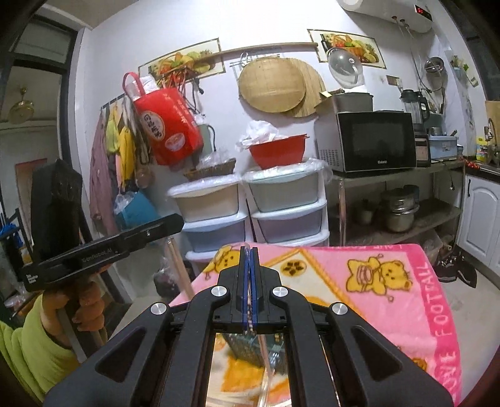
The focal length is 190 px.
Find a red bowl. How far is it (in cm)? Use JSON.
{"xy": [285, 151], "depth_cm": 76.8}
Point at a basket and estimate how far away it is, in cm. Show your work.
Position in the image: (226, 168)
Opposite edges: (187, 178), (234, 165)
Size in the image = sqrt((234 - 187)^2 + (178 - 165)^2) = 49 px
Actual size ≈ 22.4 cm
Depth = focal length * actual size / size in the image = 190 * 22.4 / 49 = 86.9 cm
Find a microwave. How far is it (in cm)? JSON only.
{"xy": [355, 141], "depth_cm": 68.0}
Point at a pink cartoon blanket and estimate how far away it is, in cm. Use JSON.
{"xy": [391, 286], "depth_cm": 38.0}
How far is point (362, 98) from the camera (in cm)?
63.4
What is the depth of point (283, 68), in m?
0.90
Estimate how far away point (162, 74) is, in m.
0.94
